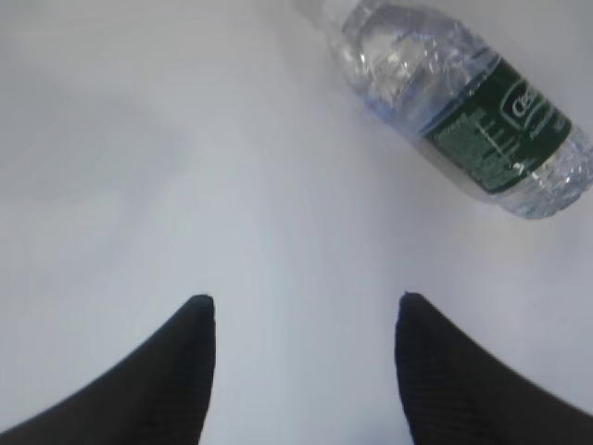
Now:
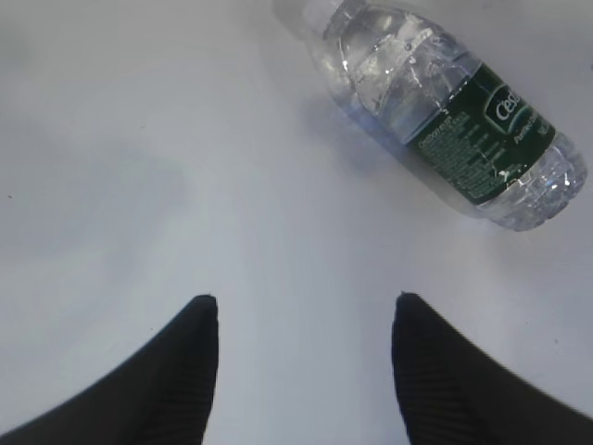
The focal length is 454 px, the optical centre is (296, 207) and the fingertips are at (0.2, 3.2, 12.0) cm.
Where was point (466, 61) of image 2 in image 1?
[485, 57]
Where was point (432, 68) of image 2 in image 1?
[450, 63]
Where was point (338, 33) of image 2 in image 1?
[358, 27]
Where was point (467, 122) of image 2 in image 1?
[483, 118]
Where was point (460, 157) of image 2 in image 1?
[475, 150]
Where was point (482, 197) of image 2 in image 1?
[496, 189]
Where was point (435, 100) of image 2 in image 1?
[453, 92]
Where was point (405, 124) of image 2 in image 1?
[421, 114]
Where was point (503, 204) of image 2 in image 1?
[516, 195]
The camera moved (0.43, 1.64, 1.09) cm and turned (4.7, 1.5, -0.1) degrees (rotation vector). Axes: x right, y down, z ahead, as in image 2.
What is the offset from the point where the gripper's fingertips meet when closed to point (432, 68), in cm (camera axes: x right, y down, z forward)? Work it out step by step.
Match in image 1: (450, 63)
Lens distortion: small
Corrected for the turn = (450, 63) rotated by (-4.7, -1.5, 0.1) degrees = (434, 104)
Shift in y = 104 − 68 = 36 px
Pixels from centre = 104 − 207 = -103 px
Depth = (focal length × move down − pixels from centre × move ahead) / shift = (454 × 1.64 − (-103) × 1.09) / 36 = (744.56 − (-112.27)) / 36 = 856.83 / 36 = 23.8 cm
Right of the camera ≈ 7.0 cm
Down from the camera ≈ -7.2 cm
Offset = (right, down, depth) − fingertips = (7.0, -7.2, 23.8) − (0.2, 3.2, 12.0) = (6.8, -10.4, 11.8) cm
Is that point where the fingertips would close? no
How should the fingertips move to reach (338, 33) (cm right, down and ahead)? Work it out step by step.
Match in image 1: (358, 27)
Lens distortion: small
Corrected for the turn = (358, 27) rotated by (-4.7, -1.5, 0.1) degrees = (345, 69)
Shift in y = 69 − 33 = 36 px
Pixels from centre = 69 − 207 = -138 px
Depth = (focal length × move down − pixels from centre × move ahead) / shift = (454 × 1.64 − (-138) × 1.09) / 36 = (744.56 − (-150.42)) / 36 = 894.98 / 36 = 24.9 cm
Right of the camera = (x − centre x) × depth / focal length = (338 − 296) × 24.9 / 454 = 2.3 cm
Down from the camera = (y − centre y) × depth / focal length = (33 − 207) × 24.9 / 454 = -9.5 cm
Offset = (right, down, depth) − fingertips = (2.3, -9.5, 24.9) − (0.2, 3.2, 12.0) = (2.1, -12.7, 12.9) cm
Is that point where the fingertips would close? no
